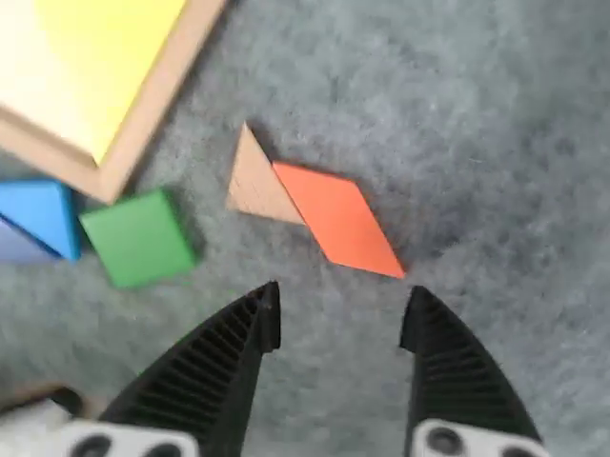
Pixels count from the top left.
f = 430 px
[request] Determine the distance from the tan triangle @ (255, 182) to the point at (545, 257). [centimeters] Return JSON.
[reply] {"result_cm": 13.5}
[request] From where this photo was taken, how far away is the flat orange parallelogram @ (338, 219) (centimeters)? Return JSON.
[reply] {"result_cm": 17.5}
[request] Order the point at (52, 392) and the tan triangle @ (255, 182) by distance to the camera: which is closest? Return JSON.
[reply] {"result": "tan triangle @ (255, 182)"}
